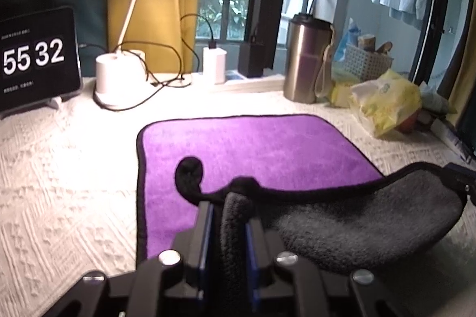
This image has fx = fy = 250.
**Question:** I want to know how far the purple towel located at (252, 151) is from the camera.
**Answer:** 306 mm.

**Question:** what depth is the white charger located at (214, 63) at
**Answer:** 412 mm.

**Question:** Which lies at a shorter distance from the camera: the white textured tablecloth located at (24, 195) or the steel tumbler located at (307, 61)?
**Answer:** The white textured tablecloth.

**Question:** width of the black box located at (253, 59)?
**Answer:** 50 mm.

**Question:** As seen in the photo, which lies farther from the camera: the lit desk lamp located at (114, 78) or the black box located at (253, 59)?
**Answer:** The black box.

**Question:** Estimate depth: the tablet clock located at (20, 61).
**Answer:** 310 mm.

